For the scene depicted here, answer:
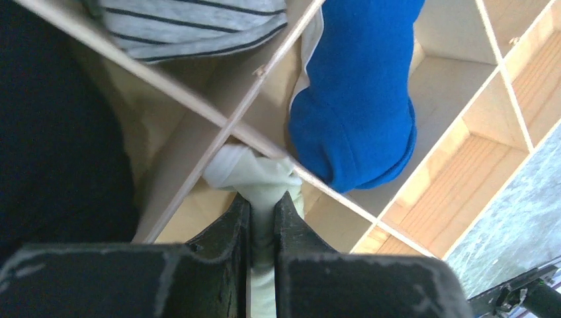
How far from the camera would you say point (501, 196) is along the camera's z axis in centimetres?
34.8

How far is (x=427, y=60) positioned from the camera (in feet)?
0.61

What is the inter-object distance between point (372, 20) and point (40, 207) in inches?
5.19

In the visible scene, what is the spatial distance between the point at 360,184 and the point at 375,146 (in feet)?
0.07

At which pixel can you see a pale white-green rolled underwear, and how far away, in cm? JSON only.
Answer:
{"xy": [255, 175], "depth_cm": 11.4}

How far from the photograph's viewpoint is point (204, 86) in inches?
5.34

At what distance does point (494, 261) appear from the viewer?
1.436 ft

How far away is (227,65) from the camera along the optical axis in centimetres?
12.4

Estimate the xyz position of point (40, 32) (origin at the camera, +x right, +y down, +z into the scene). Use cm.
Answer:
(-6.1, -3.3, 7.2)

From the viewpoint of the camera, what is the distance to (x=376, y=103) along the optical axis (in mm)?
124

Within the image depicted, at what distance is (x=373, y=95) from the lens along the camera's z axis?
0.12m

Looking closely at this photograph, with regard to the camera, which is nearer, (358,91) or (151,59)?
(151,59)

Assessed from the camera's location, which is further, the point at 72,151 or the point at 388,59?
the point at 388,59

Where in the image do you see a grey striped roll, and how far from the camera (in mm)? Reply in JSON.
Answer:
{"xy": [192, 22], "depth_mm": 78}

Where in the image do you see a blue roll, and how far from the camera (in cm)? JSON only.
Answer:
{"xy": [358, 112], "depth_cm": 12.6}

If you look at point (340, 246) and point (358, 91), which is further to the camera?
point (340, 246)

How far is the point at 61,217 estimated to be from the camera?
0.09 meters

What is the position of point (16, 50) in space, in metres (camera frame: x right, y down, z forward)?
(-0.065, -0.027, 0.070)

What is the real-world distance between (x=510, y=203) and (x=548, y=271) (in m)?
0.39

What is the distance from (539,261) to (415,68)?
0.61 m
